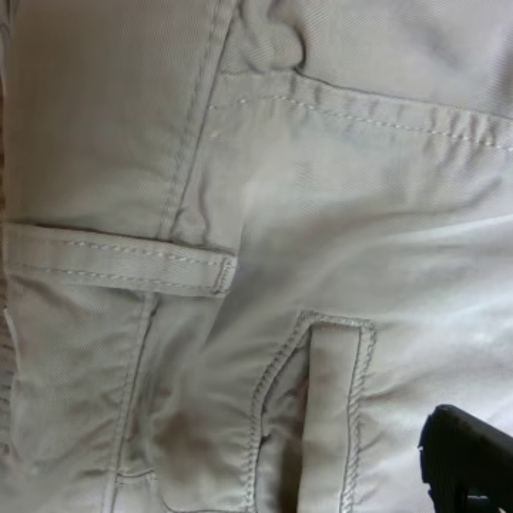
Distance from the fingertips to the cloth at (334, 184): seven centimetres.
